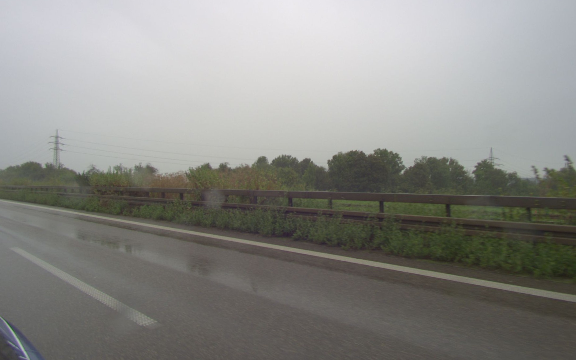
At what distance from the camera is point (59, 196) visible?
64.2 ft

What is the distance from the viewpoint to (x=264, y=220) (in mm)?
8860

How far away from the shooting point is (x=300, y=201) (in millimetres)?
9354

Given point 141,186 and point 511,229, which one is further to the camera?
point 141,186

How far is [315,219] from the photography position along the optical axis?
8.03 m

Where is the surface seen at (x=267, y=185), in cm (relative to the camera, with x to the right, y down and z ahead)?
(-66, 18, 1030)

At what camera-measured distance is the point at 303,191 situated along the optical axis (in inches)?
378

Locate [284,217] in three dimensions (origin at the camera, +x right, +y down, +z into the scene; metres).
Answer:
(-0.10, 0.96, 8.68)

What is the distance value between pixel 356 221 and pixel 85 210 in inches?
554

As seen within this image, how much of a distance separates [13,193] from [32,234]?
932 inches

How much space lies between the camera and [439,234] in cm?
613

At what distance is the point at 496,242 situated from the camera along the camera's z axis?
5.72 meters

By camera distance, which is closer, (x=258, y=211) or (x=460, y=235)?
(x=460, y=235)

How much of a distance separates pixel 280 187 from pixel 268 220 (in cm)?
204

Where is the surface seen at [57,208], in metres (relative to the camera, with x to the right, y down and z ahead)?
(-13.35, 1.59, 18.37)

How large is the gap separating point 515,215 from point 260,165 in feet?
21.6

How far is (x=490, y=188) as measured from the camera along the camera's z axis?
6.41 m

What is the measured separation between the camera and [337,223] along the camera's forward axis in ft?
24.4

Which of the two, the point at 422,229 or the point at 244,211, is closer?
the point at 422,229

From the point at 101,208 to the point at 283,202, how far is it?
9.97 metres

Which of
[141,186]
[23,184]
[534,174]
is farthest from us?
[23,184]

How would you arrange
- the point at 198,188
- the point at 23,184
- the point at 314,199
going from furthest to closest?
the point at 23,184
the point at 198,188
the point at 314,199

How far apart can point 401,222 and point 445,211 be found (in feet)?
4.21
